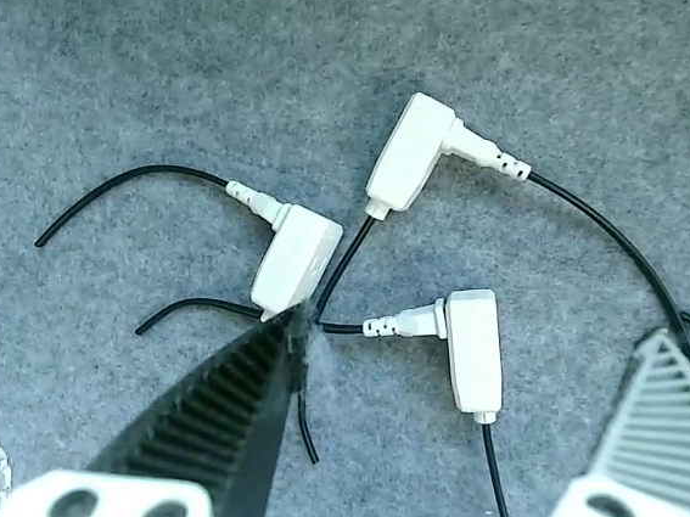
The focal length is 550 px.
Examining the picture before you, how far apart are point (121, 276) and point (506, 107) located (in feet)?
0.702

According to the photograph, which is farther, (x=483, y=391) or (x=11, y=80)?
(x=11, y=80)

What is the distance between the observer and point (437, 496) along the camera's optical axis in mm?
266

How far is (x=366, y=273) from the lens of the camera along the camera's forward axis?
0.879 feet

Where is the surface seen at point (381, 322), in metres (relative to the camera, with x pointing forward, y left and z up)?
(0.250, -0.017, -0.029)

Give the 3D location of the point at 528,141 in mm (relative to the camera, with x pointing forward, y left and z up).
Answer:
(252, -84, 53)

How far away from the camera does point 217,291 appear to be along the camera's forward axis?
0.284 m

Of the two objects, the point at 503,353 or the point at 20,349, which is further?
the point at 20,349

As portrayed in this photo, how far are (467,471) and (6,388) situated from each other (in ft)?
0.838

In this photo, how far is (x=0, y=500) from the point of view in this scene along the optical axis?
0.300 meters

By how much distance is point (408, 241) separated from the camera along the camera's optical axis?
10.38 inches

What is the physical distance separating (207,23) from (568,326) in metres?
0.229

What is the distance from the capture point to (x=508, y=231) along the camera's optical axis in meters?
0.255

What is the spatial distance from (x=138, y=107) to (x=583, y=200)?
0.226 m

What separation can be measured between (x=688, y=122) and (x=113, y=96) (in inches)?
10.89

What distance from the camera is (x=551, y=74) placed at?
0.249m

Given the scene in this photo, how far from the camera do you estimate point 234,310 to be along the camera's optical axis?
0.277 m

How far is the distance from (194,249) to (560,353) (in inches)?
7.30

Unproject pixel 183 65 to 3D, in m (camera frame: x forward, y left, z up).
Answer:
(0.281, 0.084, 0.100)

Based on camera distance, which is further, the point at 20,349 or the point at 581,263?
the point at 20,349

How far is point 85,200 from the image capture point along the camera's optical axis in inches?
11.54
